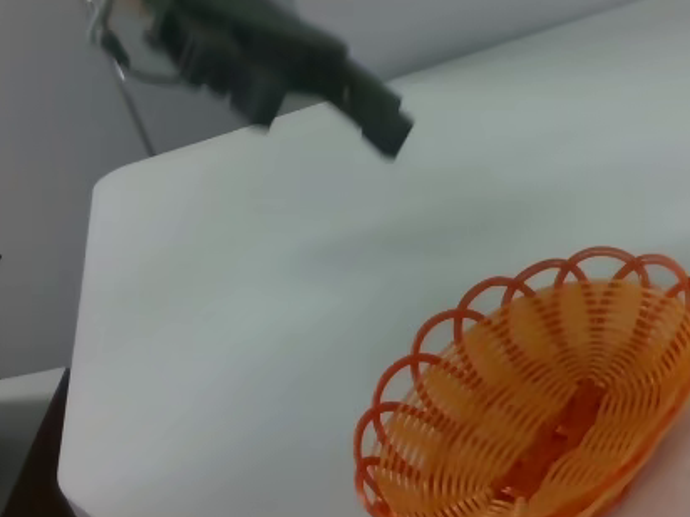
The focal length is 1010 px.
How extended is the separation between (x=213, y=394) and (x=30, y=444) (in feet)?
1.603

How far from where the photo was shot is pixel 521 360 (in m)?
0.463

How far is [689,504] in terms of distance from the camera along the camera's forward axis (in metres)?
0.373

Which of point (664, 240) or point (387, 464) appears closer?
point (387, 464)

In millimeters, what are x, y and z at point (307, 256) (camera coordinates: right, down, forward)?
(-23, -1, 629)

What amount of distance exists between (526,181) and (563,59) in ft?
0.648

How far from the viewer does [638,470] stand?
394 mm

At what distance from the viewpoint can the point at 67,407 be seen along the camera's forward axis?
1.840 ft

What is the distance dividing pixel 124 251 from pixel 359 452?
34.5 cm

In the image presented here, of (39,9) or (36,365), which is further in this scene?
(36,365)

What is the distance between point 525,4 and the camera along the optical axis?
0.836 meters

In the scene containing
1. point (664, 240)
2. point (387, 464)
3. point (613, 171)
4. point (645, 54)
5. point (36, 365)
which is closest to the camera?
point (387, 464)

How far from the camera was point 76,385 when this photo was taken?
1.899 feet

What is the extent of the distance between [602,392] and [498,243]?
0.155 meters

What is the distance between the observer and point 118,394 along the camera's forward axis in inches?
21.94

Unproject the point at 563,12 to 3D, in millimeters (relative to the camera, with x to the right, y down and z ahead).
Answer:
(183, -206, 844)

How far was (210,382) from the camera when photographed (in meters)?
0.540

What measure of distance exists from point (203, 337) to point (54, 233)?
0.745 metres

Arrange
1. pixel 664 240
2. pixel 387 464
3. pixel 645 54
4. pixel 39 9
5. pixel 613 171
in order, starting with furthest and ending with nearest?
pixel 39 9 → pixel 645 54 → pixel 613 171 → pixel 664 240 → pixel 387 464

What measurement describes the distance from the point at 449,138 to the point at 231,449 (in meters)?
0.321

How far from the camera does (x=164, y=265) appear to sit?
67.7 centimetres

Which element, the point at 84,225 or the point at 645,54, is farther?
the point at 84,225

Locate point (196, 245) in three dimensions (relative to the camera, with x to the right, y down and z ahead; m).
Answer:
(-0.099, -0.009, 0.688)
